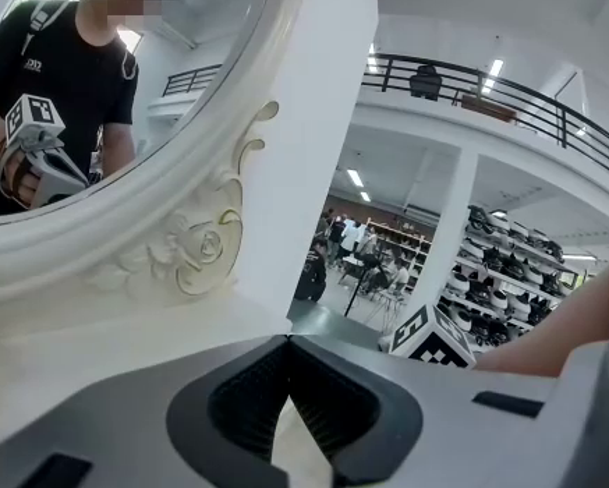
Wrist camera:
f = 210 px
the point at (328, 319) observed depth: 7.8 feet
distance from camera to the point at (473, 276): 7.1 feet
far object the point at (407, 88) vs the point at (273, 181): the point at (407, 88)
the point at (218, 212) or the point at (475, 262) farther away: the point at (475, 262)
